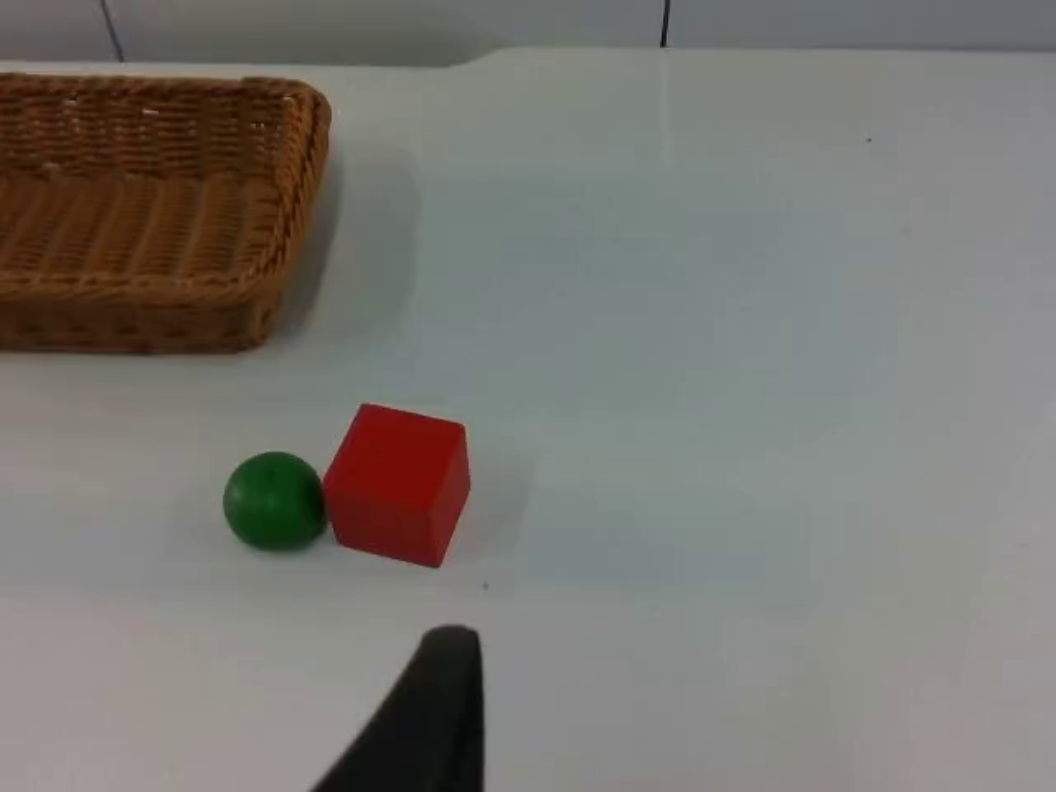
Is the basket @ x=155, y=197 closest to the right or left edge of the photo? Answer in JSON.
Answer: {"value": "left"}
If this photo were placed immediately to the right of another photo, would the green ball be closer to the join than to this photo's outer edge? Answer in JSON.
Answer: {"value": "yes"}
